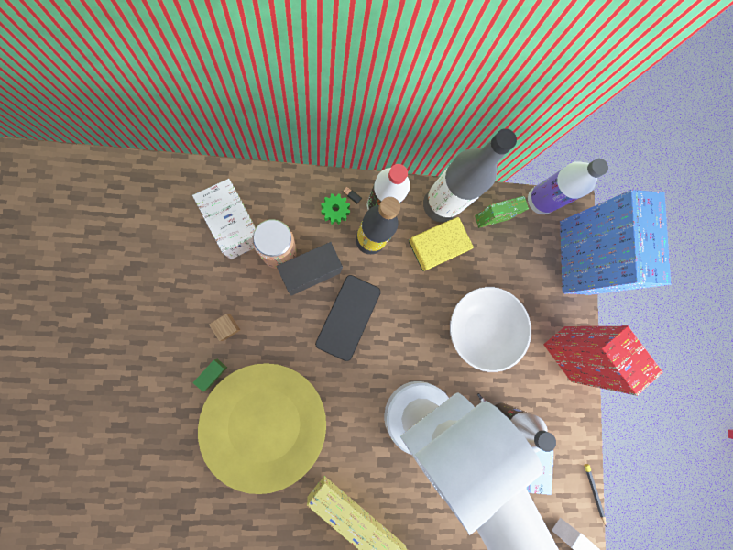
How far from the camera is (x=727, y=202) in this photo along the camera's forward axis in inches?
71.02

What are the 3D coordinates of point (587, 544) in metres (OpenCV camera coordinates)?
(0.398, 0.486, 0.737)

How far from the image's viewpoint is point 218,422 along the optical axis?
74.1 cm

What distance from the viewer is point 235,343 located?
771 mm

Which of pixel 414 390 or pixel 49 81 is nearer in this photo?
pixel 414 390

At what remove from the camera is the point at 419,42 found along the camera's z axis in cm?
74.0

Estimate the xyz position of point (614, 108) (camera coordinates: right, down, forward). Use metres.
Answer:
(1.088, -0.730, 1.796)

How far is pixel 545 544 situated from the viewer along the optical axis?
0.48 metres

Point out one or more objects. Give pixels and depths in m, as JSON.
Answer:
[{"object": "cube", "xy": [224, 327], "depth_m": 0.738}, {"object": "box", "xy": [617, 245], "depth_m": 0.710}, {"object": "bottle", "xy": [378, 226], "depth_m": 0.657}, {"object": "bowl", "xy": [490, 329], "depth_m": 0.830}]

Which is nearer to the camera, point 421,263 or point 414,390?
point 414,390

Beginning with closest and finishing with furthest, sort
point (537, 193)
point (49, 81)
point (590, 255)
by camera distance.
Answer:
1. point (590, 255)
2. point (537, 193)
3. point (49, 81)

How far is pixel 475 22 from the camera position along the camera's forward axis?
2.253 ft

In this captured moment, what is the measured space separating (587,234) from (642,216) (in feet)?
0.38

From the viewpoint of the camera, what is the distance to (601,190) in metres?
1.74

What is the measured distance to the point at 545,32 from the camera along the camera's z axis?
702 millimetres

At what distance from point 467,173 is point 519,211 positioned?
20.3cm

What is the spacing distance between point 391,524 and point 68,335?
68.5 centimetres

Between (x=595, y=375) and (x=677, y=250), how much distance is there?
1.38 metres
